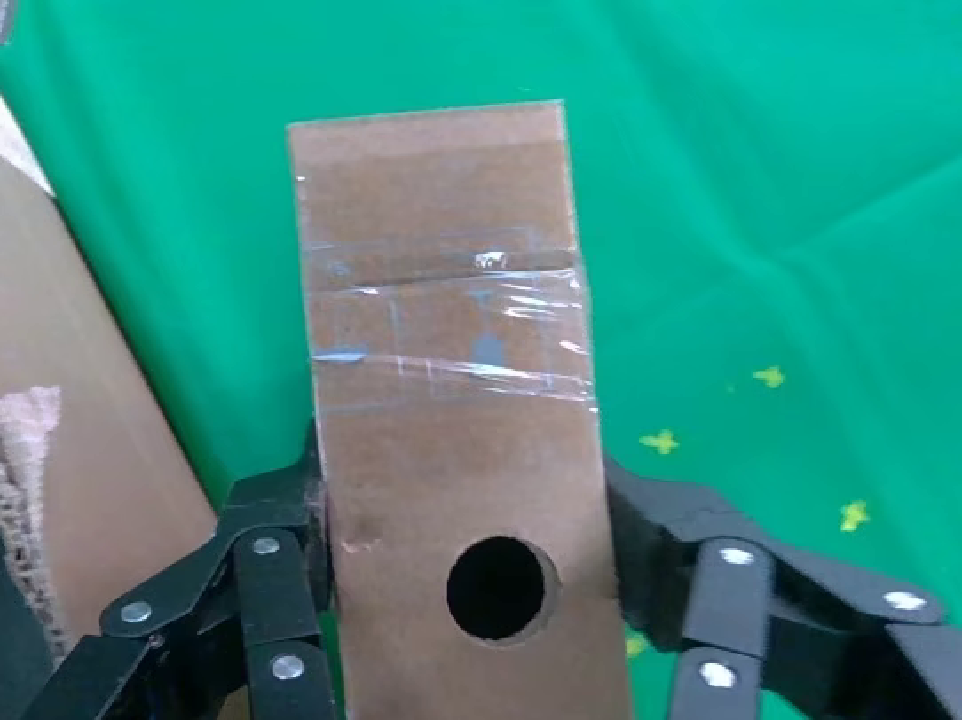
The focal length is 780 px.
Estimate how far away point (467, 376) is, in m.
0.142
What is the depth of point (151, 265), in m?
0.374
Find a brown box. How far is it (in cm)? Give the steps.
Position in the image: (488, 704)
Edges: (325, 472), (599, 444)
Size in the image = sqrt((599 - 325)**2 + (472 - 444)**2) = 275 px
Real size ~ 5.0 cm
Distance from the camera = focal length * real size / size in the image = 780 * 5.0 / 275 = 14.2 cm
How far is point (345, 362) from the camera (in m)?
0.142
